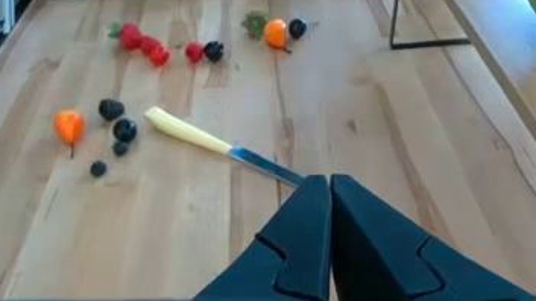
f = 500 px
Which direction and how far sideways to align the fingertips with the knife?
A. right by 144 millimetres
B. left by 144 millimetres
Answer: B. left by 144 millimetres
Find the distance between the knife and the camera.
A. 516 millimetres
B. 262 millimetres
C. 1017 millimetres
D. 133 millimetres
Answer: A. 516 millimetres
